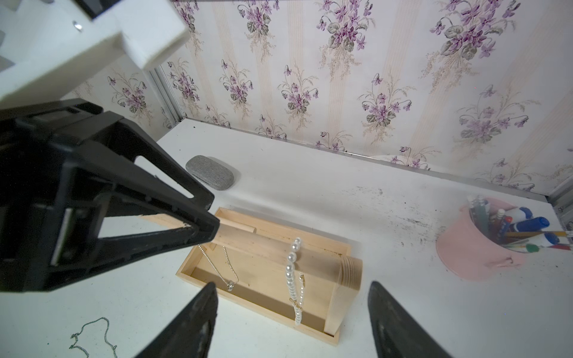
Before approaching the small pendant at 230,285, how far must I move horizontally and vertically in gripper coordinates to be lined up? 11.4 cm left, then 25.9 cm down.
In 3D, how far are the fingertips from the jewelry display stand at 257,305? Roughly 28.5 cm.
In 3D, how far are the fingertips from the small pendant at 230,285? Roughly 34.4 cm.
